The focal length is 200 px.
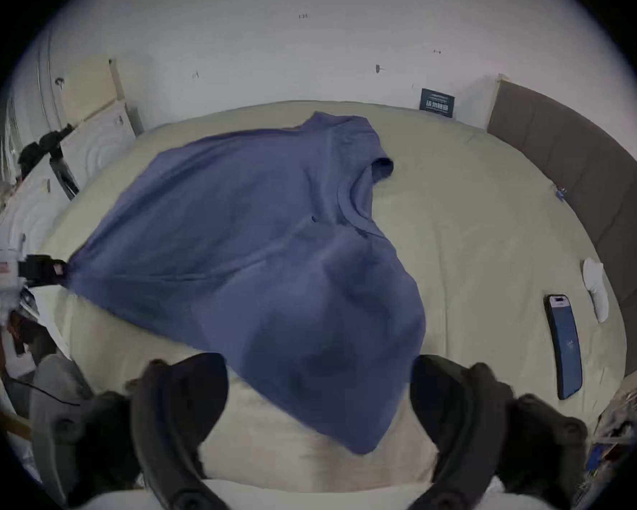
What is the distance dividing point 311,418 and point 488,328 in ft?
0.624

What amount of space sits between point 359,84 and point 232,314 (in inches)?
42.25

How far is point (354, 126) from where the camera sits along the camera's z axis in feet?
1.376

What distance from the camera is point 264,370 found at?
14.2cm

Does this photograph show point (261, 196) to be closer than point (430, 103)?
Yes

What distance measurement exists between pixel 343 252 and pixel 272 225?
0.093 m

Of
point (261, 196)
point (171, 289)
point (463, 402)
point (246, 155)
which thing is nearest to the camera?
point (463, 402)

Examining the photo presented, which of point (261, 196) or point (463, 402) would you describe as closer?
point (463, 402)

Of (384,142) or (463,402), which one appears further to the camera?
(384,142)

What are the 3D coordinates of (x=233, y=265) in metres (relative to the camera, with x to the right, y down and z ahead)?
(-0.089, 0.011, 0.204)

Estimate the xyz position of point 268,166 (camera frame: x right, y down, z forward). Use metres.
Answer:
(-0.089, -0.159, 0.340)

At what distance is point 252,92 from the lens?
82.4cm

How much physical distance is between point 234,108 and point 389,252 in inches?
47.35

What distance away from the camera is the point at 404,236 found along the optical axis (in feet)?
0.754

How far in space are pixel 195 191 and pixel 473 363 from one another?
1.486ft

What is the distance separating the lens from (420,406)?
70 millimetres

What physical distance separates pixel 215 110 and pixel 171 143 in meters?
0.561

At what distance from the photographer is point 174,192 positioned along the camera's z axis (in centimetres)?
31.6

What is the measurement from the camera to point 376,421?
0.112 m

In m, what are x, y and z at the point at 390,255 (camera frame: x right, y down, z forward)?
(0.073, 0.000, 0.200)

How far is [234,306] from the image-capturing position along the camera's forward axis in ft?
0.573

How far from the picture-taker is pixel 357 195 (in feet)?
0.859

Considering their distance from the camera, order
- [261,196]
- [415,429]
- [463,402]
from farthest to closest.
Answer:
[261,196] > [415,429] > [463,402]
